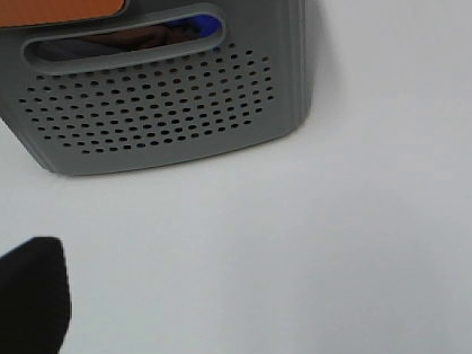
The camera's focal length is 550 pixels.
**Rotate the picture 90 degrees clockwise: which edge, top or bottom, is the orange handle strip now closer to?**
top

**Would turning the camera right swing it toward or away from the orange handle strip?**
away from

